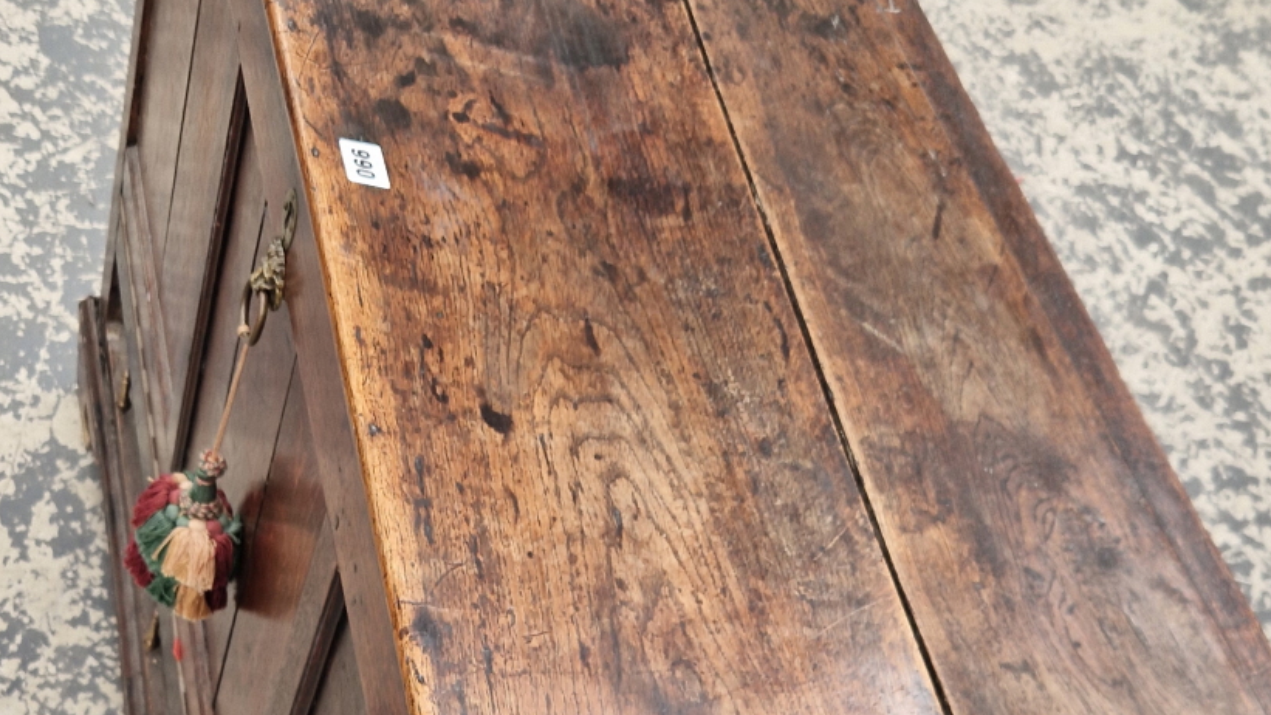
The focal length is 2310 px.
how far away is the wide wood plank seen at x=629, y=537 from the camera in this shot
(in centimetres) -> 117 centimetres
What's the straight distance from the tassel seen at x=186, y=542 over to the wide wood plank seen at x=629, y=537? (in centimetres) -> 34 centimetres
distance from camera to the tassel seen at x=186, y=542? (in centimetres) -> 139 centimetres
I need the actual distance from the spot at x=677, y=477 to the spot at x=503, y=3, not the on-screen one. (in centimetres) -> 37 centimetres
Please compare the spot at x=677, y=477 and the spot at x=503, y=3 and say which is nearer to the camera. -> the spot at x=677, y=477
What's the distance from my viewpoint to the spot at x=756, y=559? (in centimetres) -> 119 centimetres
